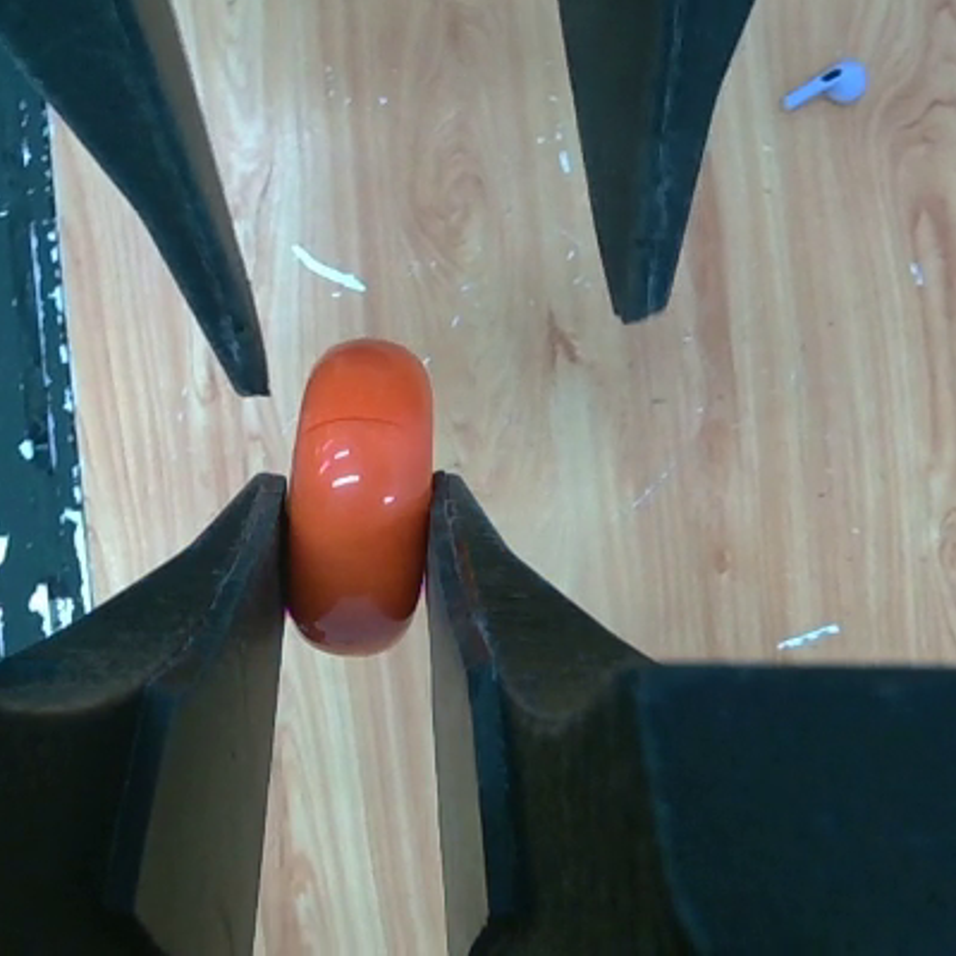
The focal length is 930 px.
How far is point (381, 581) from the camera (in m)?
0.126
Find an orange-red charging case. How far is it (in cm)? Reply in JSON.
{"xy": [359, 491], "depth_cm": 12.4}
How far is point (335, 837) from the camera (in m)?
0.384
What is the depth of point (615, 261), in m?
0.153
